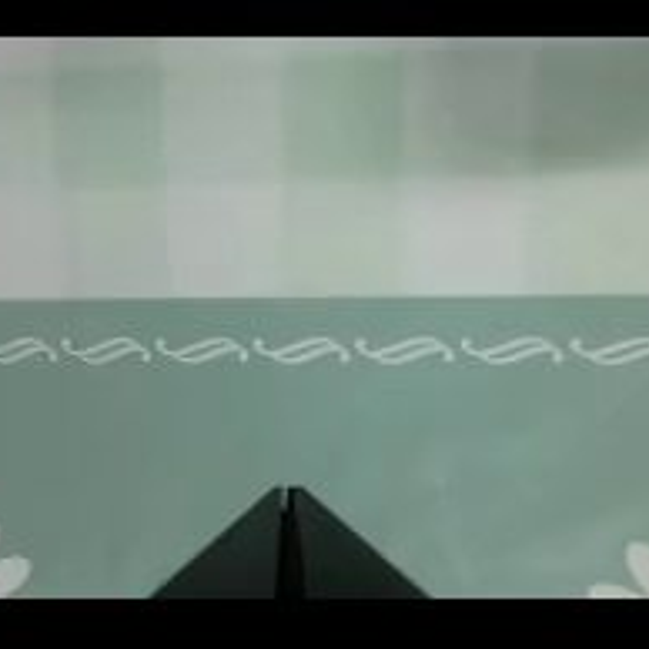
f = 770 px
range to the surface at (339, 222): 266 millimeters.
est. distance the surface at (175, 419) to the surface at (503, 78): 162 millimeters.
the surface at (98, 453) → the surface at (426, 393) length: 124 millimeters.
line length the surface at (339, 222) to the surface at (175, 108): 69 millimeters.
